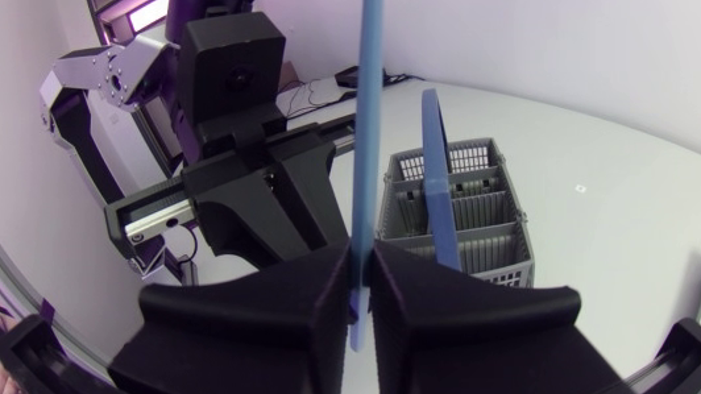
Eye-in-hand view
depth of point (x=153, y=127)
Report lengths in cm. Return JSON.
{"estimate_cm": 388.1}
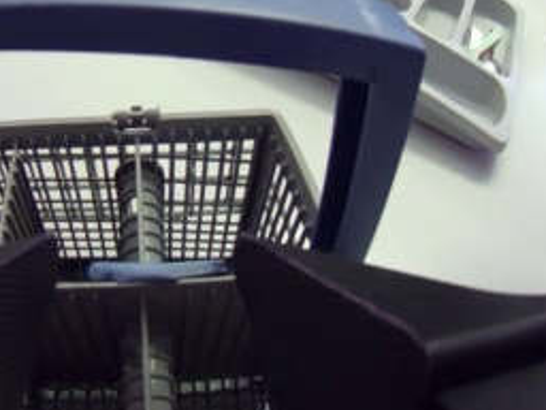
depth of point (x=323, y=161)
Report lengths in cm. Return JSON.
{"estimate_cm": 34.8}
